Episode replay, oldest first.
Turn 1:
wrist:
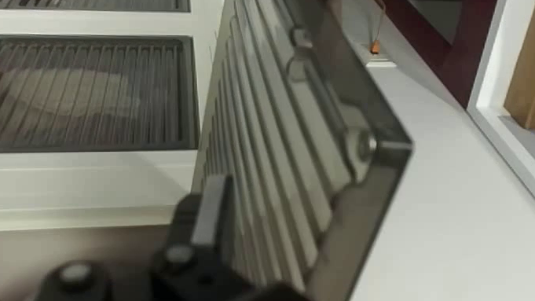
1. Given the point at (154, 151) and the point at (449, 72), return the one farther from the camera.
It would be the point at (449, 72).
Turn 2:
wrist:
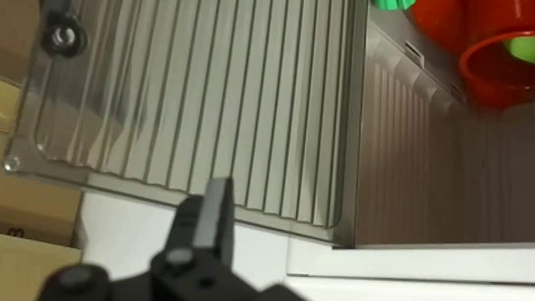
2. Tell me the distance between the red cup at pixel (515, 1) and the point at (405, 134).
Straight line: 141 mm.
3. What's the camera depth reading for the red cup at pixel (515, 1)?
It's 390 mm away.
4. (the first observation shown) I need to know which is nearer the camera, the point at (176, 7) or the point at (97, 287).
The point at (97, 287) is nearer the lens.
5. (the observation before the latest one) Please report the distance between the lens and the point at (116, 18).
Roughly 611 mm.
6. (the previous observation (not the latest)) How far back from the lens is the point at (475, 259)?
I'd estimate 662 mm.
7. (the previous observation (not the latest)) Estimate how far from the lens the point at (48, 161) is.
About 414 mm from the camera.
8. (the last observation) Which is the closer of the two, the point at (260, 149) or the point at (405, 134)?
The point at (260, 149) is in front.
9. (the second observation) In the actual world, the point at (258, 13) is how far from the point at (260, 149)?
About 80 mm apart.
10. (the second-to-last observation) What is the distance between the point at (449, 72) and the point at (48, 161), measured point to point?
Straight line: 784 mm.
